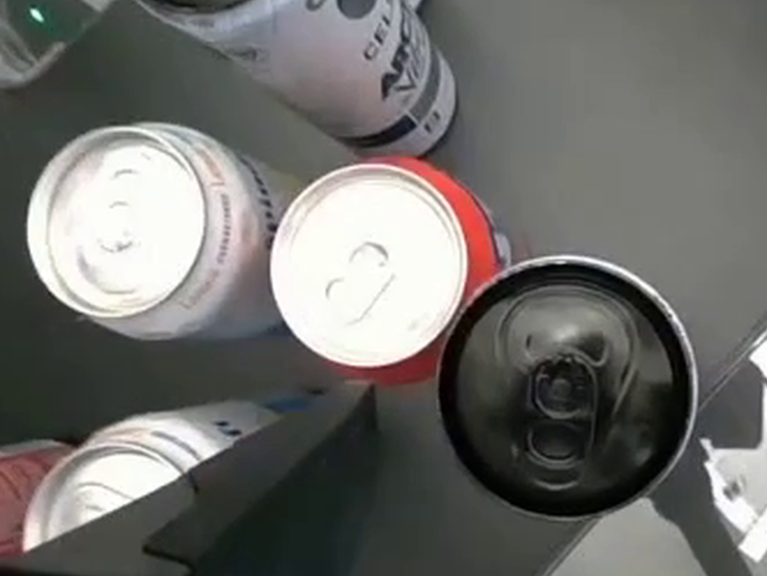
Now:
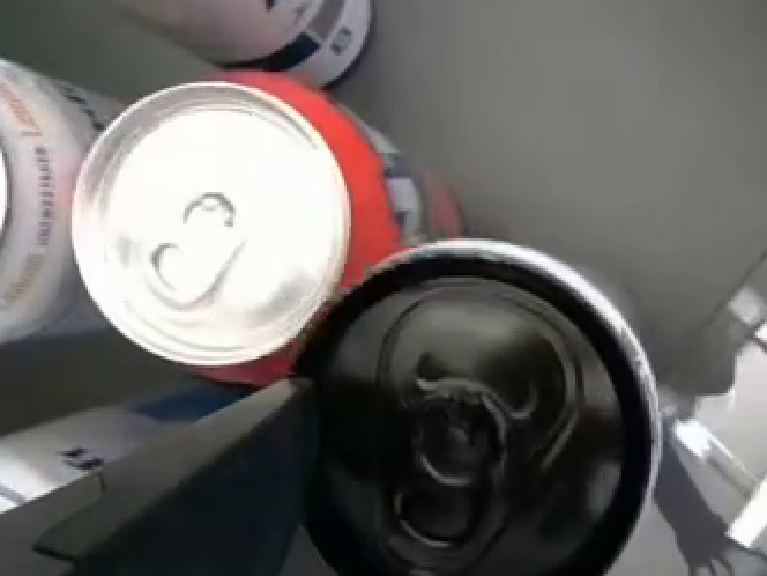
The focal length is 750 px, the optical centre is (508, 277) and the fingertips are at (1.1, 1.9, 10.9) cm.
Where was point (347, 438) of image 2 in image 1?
[482, 396]
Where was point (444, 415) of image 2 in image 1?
[549, 371]
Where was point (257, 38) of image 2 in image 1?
[372, 119]
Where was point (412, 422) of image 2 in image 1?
[527, 379]
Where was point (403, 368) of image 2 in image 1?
[515, 345]
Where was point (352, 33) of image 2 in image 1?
[440, 116]
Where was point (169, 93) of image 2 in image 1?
[345, 171]
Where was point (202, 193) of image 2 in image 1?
[363, 242]
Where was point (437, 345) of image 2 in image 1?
[539, 326]
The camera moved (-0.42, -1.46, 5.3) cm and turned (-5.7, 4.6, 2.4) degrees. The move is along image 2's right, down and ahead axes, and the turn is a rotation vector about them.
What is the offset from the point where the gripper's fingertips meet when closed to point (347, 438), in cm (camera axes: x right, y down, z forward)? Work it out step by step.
Match in image 1: (482, 396)
Lens distortion: small
Corrected for the turn = (482, 396) rotated by (5.7, -4.6, -2.4) degrees = (425, 323)
Parallax in y = 323 - 438 = -115 px
Pixels from centre = 323 - 277 = 46 px
Depth = (focal length * move down - pixels from centre * move ahead) / parallax = (750 * (-1.46) - 46 * 5.3) / (-115) = (-1095 - 243.8) / (-115) = -1338.8 / (-115) = 11.6 cm
Right of the camera = (x - centre x) * depth / focal length = (347 - 508) * 11.6 / 750 = -2.5 cm
Down from the camera = (y - centre y) * depth / focal length = (438 - 277) * 11.6 / 750 = 2.5 cm
From the fingertips = (right, down, depth) - fingertips = (-2.5, 2.5, 11.6) - (1.1, 1.9, 10.9) = (-3.6, 0.6, 0.7) cm
If I closed now, would that point be between the fingertips? maybe
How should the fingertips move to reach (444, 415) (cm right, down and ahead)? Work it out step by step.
Match in image 1: (549, 371)
Lens distortion: small
Corrected for the turn = (549, 371) rotated by (5.7, -4.6, -2.4) degrees = (491, 295)
Parallax in y = 295 - 415 = -120 px
Pixels from centre = 295 - 277 = 18 px
Depth = (focal length * move down - pixels from centre * move ahead) / parallax = (750 * (-1.46) - 18 * 5.3) / (-120) = (-1095 - 95.4) / (-120) = -1190.4 / (-120) = 9.9 cm
Right of the camera = (x - centre x) * depth / focal length = (444 - 508) * 9.9 / 750 = -0.8 cm
Down from the camera = (y - centre y) * depth / focal length = (415 - 277) * 9.9 / 750 = 1.8 cm
From the fingertips = (right, down, depth) - fingertips = (-0.8, 1.8, 9.9) - (1.1, 1.9, 10.9) = (-1.9, -0.1, -1.0) cm
If I closed now, would that point be between the fingertips? yes
